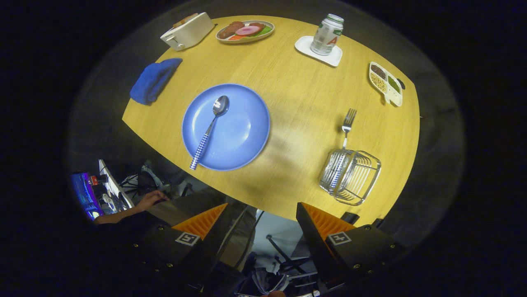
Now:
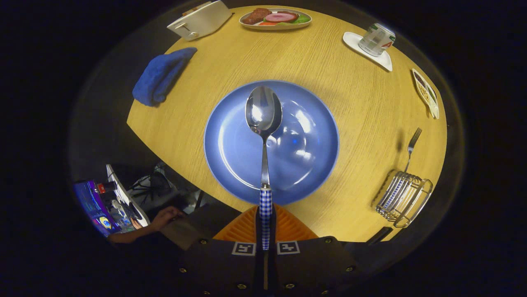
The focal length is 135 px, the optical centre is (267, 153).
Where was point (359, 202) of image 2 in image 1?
[299, 174]
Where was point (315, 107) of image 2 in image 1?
[254, 101]
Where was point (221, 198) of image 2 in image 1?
[193, 171]
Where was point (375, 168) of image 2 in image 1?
[311, 145]
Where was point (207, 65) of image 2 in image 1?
[188, 73]
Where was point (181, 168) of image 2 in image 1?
[165, 150]
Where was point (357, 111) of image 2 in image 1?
[292, 102]
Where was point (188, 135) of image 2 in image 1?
[172, 125]
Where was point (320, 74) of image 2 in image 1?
[266, 77]
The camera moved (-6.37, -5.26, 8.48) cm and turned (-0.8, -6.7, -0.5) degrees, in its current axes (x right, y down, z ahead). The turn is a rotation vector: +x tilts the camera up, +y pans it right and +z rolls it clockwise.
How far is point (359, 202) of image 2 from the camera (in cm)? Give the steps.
Same point in image 1: (299, 174)
Lens distortion: too large to triangulate
Depth ≈ 18.6 cm
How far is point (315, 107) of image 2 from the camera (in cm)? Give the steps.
Same point in image 1: (254, 101)
Lens distortion: too large to triangulate
Depth ≈ 17.6 cm
